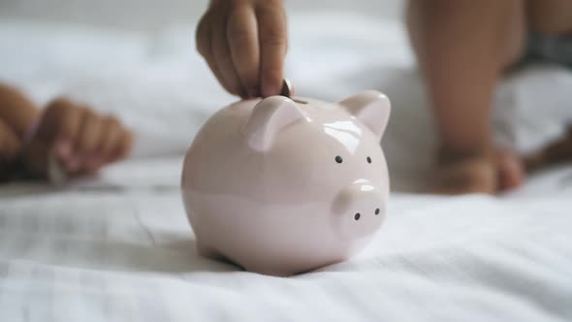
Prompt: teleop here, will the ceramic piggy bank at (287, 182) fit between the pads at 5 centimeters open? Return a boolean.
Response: False

